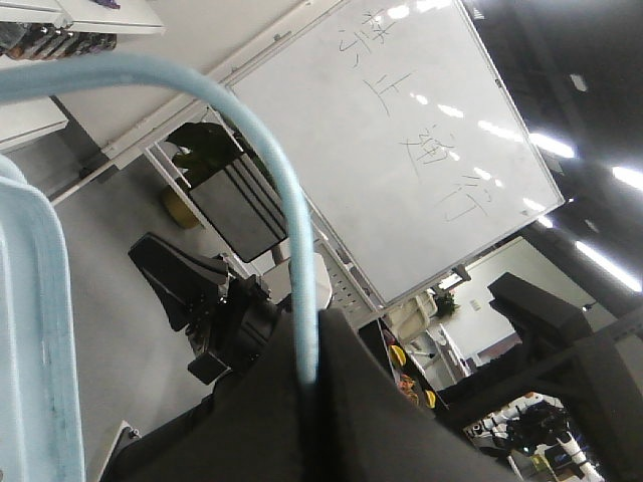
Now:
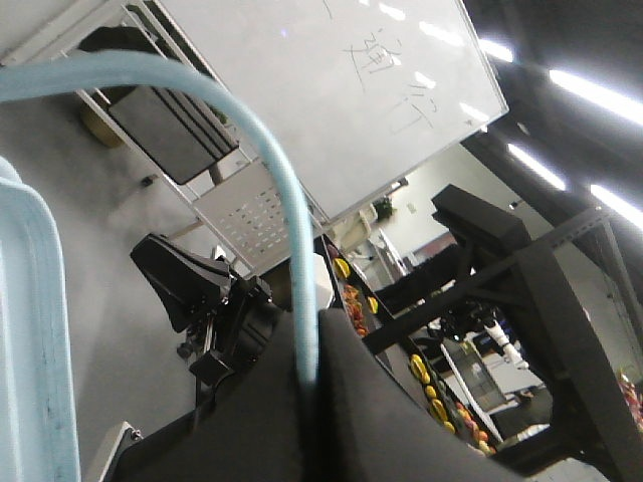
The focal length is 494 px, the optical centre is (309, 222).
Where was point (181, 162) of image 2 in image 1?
[248, 241]
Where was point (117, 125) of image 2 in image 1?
[195, 206]
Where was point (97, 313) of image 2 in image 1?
[158, 381]
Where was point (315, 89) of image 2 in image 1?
[373, 178]
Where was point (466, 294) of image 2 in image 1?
[525, 385]
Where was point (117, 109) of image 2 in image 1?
[196, 192]
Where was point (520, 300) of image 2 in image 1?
[581, 392]
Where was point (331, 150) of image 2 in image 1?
[387, 235]
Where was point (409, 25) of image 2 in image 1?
[463, 122]
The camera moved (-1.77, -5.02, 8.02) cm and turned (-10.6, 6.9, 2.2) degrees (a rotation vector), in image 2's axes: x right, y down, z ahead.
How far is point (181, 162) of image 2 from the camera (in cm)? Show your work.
In image 1: (248, 241)
Lens distortion: small
With the camera's turn undone = (248, 241) rotated by (10.6, -6.9, -2.2) degrees = (184, 152)
Parallax in y = 152 - 162 = -10 px
Pixels from centre = 152 - 222 = -70 px
Depth = (focal length · move down - pixels from centre · move ahead) / parallax = (494 · (-5.02) - (-70) · 8.02) / (-10) = (-2479.88 - (-561.4)) / (-10) = -1918.48 / (-10) = 191.8 cm
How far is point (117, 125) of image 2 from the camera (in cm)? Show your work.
In image 1: (195, 206)
Lens distortion: small
With the camera's turn undone = (195, 206) rotated by (10.6, -6.9, -2.2) degrees = (124, 116)
Parallax in y = 116 - 125 = -9 px, too small to triangulate
Depth by eye ≈ 183.5 cm
